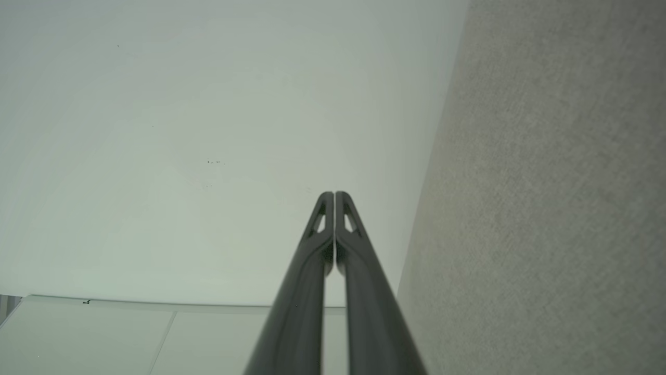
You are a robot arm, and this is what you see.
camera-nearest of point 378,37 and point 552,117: Point 552,117.
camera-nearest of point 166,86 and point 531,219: Point 531,219.
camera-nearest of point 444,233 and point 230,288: Point 444,233.
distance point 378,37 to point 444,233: 39 cm.
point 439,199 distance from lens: 33 cm.
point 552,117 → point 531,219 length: 7 cm.
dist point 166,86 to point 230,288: 65 cm.
